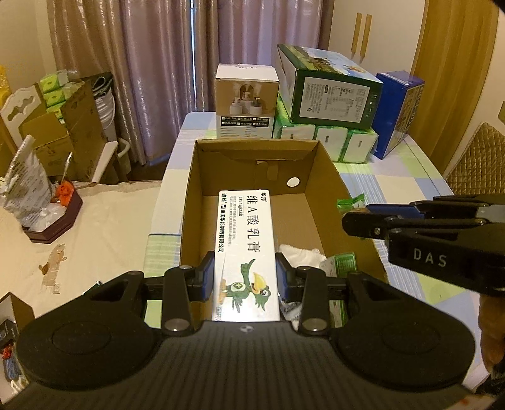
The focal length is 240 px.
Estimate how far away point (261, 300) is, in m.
0.124
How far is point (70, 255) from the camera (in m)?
0.625
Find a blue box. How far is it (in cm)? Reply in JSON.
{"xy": [398, 110], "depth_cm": 47.3}
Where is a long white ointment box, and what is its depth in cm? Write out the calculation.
Location: (245, 240)
Opposite edges: (214, 255), (275, 255)
Span in the image = 275 - 214 = 61 px
True span ~ 3.7 cm
Distance from the camera = focal length * true span / span in the image = 240 * 3.7 / 61 = 14.6 cm
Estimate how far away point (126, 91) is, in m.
1.258
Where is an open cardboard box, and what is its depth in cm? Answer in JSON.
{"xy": [328, 186], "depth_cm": 36.1}
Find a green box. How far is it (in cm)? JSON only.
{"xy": [331, 88], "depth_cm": 42.7}
